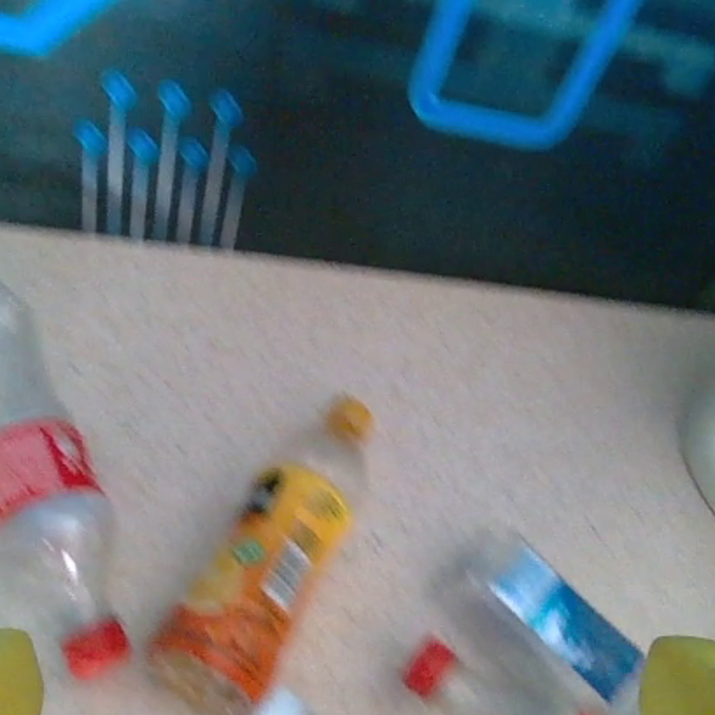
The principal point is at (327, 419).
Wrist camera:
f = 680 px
Where is the orange bottle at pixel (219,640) located with respect to the camera? Answer as x, y, z in cm, with axes x right, y up, z backward.
=> (-5.0, -10.2, -31.5)
In cm, how far is the red label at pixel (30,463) from the fingertips along x, y and z, given camera axes x right, y up, z backward? Positive values mean it lies in that axis's positive direction from the fingertips.
=> (-15.3, 1.2, -25.4)
